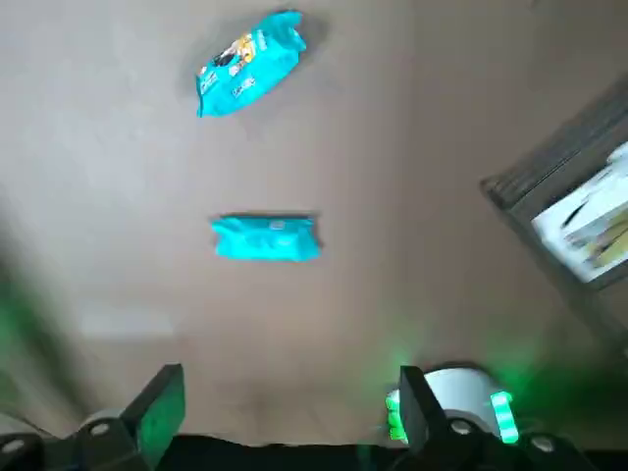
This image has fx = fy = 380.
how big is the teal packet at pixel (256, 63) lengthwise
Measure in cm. Somewhere around 11.1cm.
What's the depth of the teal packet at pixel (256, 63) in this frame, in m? Its depth is about 0.338m.
